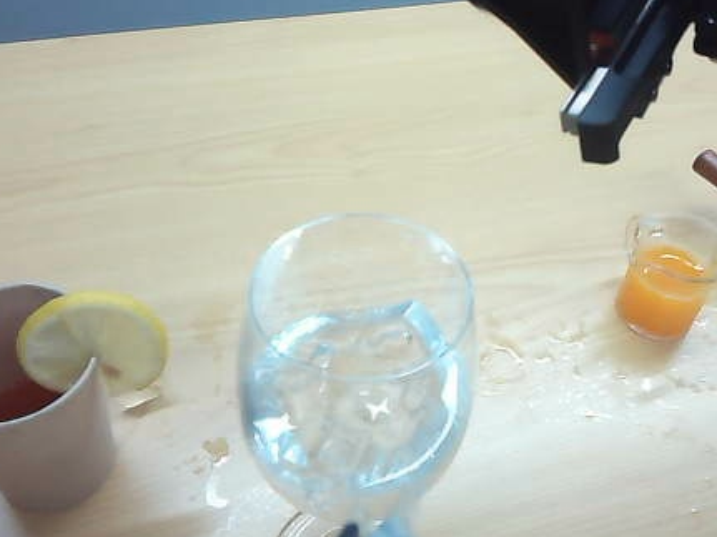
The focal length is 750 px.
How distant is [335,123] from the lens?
606 mm

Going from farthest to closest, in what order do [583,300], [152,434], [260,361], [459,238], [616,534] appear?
[459,238]
[583,300]
[152,434]
[616,534]
[260,361]

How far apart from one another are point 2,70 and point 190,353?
1.100 feet

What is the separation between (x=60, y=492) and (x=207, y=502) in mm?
66

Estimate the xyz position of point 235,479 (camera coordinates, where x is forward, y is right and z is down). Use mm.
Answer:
(396, -62, 107)

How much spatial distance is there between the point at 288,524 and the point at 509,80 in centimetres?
43.9

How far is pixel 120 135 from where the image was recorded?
1.923 feet

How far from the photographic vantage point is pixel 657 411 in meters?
0.426

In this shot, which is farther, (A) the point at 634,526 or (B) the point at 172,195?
(B) the point at 172,195

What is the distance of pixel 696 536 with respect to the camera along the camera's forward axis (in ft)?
1.231

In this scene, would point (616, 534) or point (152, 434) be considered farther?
point (152, 434)

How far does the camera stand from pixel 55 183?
54.6cm

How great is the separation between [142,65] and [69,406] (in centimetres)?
40.1

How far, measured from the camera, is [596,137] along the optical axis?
208 millimetres

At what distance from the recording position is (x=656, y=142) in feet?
1.985

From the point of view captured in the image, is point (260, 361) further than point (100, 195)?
No

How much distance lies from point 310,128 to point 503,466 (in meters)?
0.317

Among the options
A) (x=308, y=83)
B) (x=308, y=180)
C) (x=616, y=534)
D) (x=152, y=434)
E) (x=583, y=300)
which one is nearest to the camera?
(x=616, y=534)

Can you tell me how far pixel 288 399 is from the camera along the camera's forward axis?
0.242 metres

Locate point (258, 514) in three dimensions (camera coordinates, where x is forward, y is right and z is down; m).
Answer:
(0.383, -0.048, 0.121)

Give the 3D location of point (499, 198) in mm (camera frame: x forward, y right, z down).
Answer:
(551, 105, -52)

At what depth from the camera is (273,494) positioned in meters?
0.390

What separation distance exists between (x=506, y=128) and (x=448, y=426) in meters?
0.411
